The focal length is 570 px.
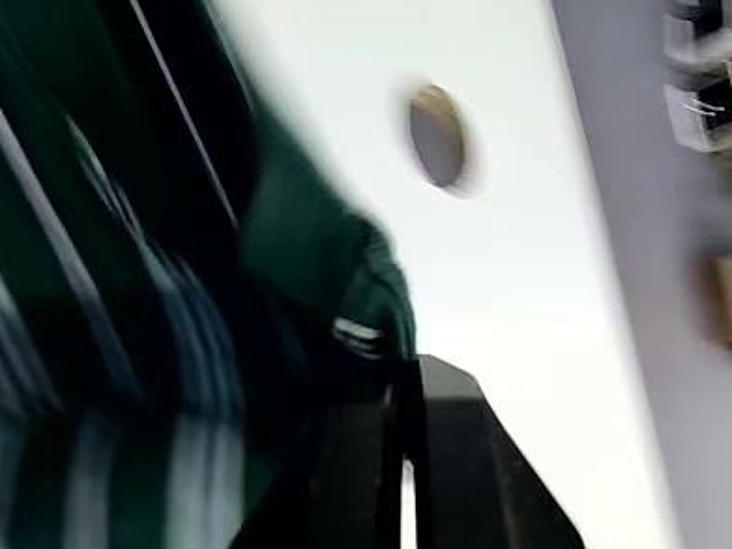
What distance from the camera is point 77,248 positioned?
0.170 m

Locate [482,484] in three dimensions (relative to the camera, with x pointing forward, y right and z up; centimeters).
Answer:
(6.3, 1.3, -2.4)

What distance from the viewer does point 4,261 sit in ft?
0.534

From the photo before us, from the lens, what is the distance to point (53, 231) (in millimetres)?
169

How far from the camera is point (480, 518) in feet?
0.196

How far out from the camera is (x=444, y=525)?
59mm

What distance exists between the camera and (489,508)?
61mm

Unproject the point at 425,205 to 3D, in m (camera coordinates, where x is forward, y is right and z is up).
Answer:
(0.305, 0.032, 0.037)

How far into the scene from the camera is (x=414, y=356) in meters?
0.093

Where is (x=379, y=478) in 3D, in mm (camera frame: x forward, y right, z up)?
(66, 2, -24)

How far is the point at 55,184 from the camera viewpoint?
173 mm

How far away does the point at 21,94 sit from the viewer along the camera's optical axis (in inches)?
6.99
